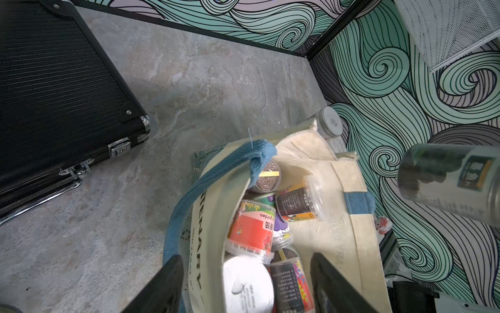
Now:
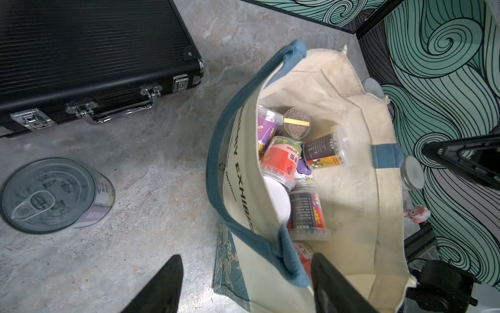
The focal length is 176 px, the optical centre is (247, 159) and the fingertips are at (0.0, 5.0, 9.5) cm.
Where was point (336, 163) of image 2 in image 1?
[312, 217]
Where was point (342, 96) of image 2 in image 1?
[313, 159]
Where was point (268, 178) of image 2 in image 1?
[243, 259]
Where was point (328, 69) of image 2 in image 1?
[298, 141]
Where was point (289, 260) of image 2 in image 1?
out of view
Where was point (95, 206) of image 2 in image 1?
out of view
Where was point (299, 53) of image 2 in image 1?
[268, 156]
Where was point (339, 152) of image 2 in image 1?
[313, 205]
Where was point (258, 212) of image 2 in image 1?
out of view
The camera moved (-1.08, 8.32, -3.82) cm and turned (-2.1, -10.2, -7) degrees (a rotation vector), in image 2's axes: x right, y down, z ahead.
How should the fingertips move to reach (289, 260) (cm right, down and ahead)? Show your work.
Match in image 1: out of view, so can't triangulate
Depth ≈ 10.6 cm
Right of the camera ≈ 2.6 cm
Down from the camera ≈ 5.7 cm
Offset = (right, down, depth) - fingertips = (2.6, 5.7, 10.6) - (0.0, 5.0, 9.5) = (2.6, 0.7, 1.1) cm
Would closing now pinch that exact spot? maybe
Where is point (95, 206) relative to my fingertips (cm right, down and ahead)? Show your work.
Match in image 1: out of view, so can't triangulate
Depth ≈ 20.4 cm
Right of the camera ≈ -17.7 cm
Down from the camera ≈ 5.0 cm
Offset = (right, down, depth) - fingertips = (-17.7, 5.0, 20.4) - (0.0, 5.0, 9.5) = (-17.7, 0.0, 10.9) cm
Would closing now pinch that exact spot? no
